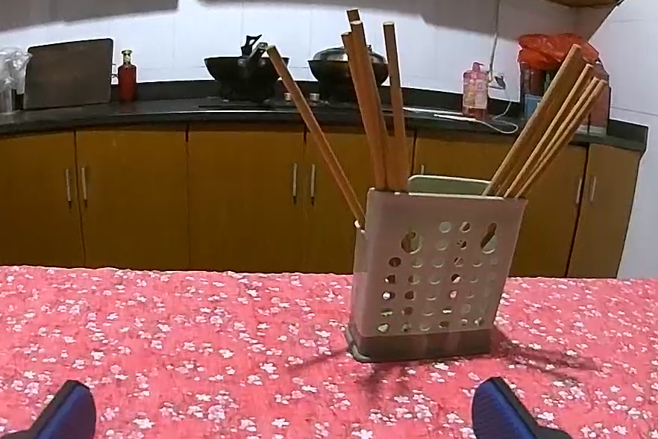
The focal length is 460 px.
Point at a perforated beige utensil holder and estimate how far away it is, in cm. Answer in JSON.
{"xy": [434, 251], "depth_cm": 33.7}
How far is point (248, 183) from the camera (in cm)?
147.2
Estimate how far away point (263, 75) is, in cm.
153.9
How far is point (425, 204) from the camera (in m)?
0.320
